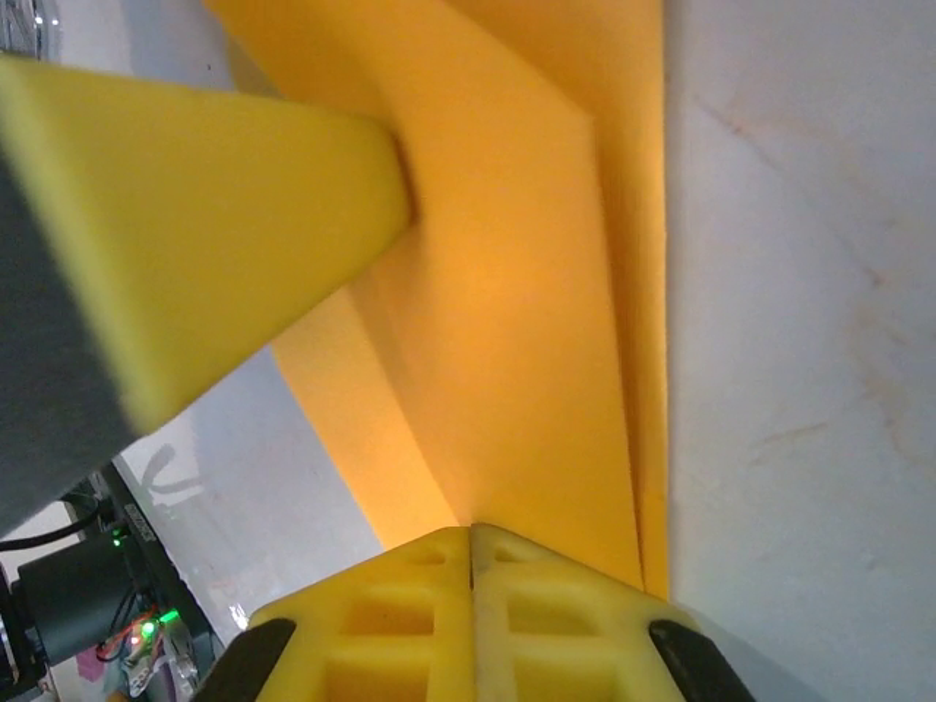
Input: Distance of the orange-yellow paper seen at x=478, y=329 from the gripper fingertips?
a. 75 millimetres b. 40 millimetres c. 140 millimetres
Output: b
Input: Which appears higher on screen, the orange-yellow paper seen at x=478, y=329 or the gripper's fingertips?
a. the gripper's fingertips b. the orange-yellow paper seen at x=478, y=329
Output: b
